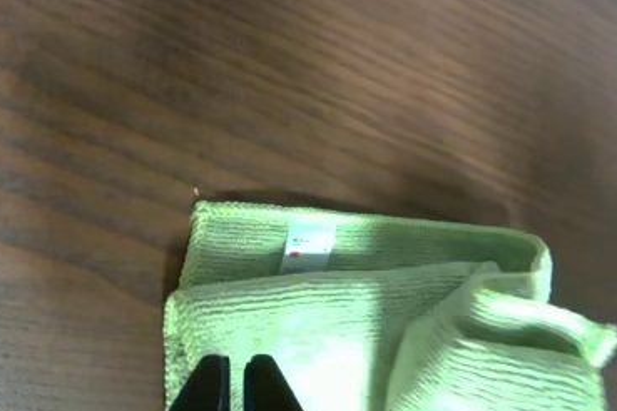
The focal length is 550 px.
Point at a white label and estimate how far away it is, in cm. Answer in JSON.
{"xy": [313, 233], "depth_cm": 20.6}
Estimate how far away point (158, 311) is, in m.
0.186
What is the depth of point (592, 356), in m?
0.144
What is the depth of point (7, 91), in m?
0.164
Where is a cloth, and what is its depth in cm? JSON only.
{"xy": [442, 370], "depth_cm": 15.4}
